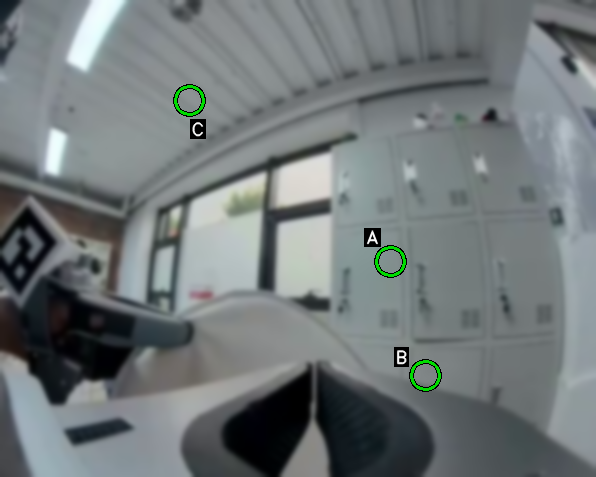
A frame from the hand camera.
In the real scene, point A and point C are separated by 2467 mm, point to point.
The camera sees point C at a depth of 1882 mm.
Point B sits 563 mm from the camera.
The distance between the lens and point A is 749 mm.
